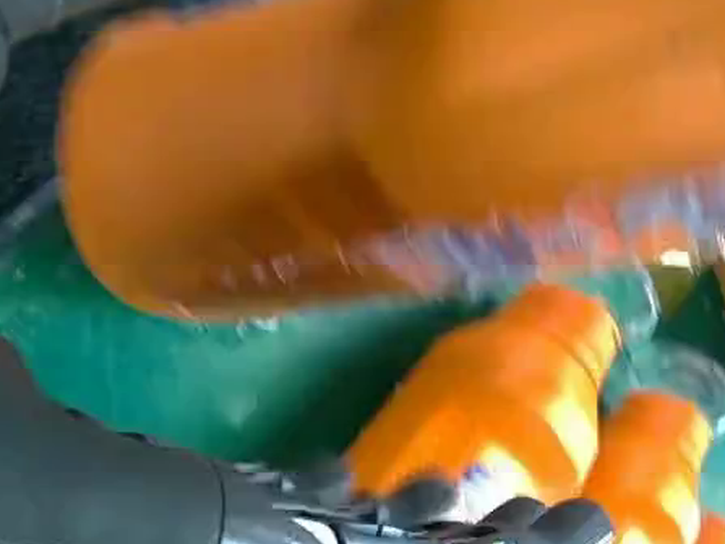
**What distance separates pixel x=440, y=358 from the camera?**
approx. 26.0 cm

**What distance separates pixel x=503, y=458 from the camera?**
approx. 24.2 cm

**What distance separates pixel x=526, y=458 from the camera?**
approx. 24.4 cm

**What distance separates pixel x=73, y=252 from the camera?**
approx. 21.4 cm

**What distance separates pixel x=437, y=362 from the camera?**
approx. 25.9 cm

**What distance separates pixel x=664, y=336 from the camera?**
approx. 41.1 cm

